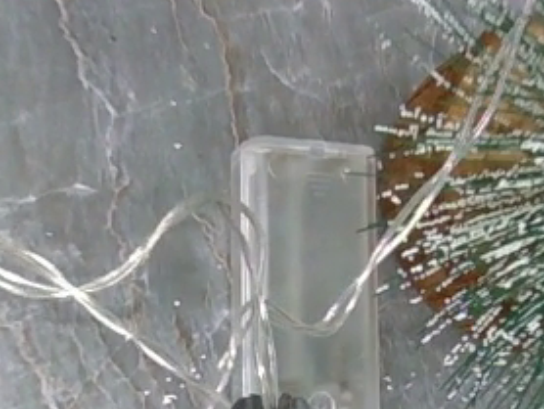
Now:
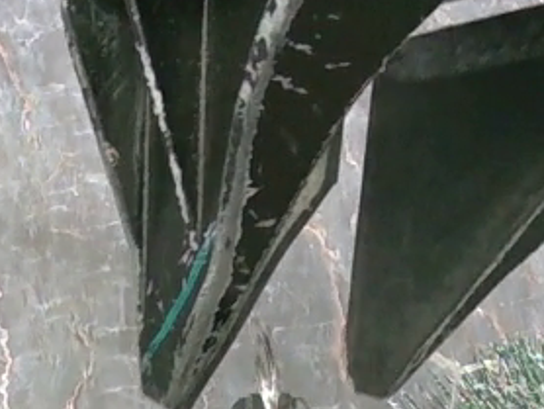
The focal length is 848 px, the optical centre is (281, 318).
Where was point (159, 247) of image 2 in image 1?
moved
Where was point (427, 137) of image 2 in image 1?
out of view
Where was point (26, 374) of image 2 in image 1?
out of view
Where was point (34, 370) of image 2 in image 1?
out of view
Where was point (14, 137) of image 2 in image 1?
out of view
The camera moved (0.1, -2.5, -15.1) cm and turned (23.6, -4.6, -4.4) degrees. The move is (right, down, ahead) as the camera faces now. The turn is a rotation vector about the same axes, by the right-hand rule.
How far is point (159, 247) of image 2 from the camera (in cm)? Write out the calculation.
Match in image 1: it moved, so can't triangulate
Depth ≈ 14.6 cm
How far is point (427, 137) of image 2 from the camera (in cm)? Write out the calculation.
Match in image 1: out of view, so can't triangulate
Depth ≈ 16.5 cm
